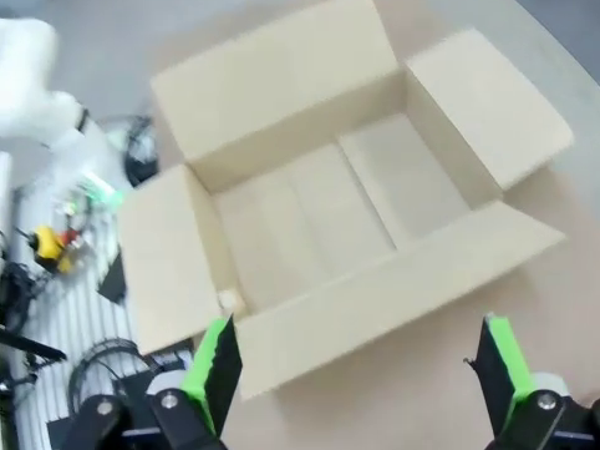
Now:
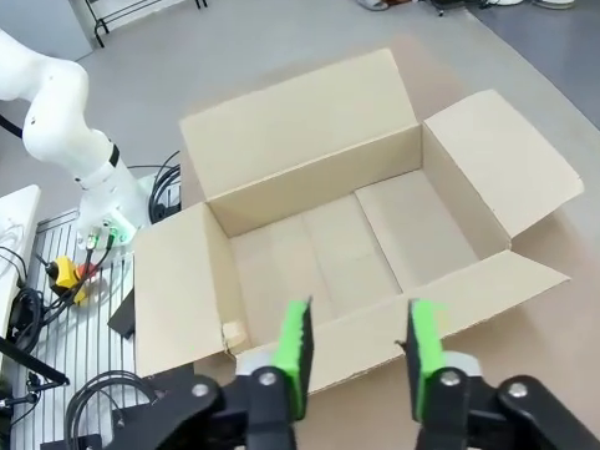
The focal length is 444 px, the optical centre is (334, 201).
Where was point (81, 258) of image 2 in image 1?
[61, 225]
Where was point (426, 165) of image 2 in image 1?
[410, 109]
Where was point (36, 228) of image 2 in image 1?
[11, 196]
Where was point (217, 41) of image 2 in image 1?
out of view
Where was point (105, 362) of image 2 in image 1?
[99, 330]
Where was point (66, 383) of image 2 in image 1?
[63, 358]
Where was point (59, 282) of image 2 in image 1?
[42, 253]
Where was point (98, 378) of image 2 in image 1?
[95, 348]
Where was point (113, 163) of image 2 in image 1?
[82, 130]
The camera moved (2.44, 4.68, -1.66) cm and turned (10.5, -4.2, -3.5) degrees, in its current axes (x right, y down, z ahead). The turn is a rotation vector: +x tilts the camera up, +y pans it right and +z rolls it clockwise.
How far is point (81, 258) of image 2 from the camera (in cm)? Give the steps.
In image 1: (61, 225)
Lens distortion: too large to triangulate
Depth ≈ 92.1 cm
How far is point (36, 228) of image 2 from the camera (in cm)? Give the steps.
In image 1: (11, 196)
Lens distortion: too large to triangulate
Depth ≈ 101.9 cm
